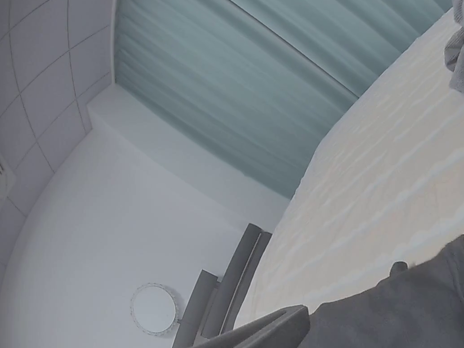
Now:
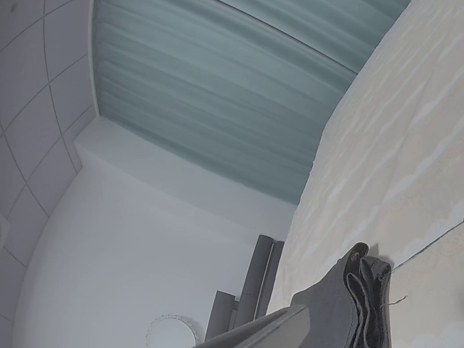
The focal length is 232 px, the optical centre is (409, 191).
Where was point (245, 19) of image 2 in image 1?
[258, 26]
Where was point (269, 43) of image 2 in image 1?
[278, 52]
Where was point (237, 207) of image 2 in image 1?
[232, 194]
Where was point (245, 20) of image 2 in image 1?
[257, 26]
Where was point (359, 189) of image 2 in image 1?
[301, 266]
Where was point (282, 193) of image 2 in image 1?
[278, 186]
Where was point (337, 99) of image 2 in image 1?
[336, 114]
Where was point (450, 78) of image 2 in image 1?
[354, 228]
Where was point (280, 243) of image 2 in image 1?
[267, 234]
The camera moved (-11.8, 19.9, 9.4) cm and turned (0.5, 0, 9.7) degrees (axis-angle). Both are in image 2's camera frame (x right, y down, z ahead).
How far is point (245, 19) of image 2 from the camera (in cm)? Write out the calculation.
In image 1: (258, 26)
Lens distortion: too large to triangulate
Depth by eye ≈ 105.4 cm
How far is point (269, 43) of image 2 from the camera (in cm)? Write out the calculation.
In image 1: (278, 52)
Lens distortion: too large to triangulate
Depth by eye ≈ 120.4 cm
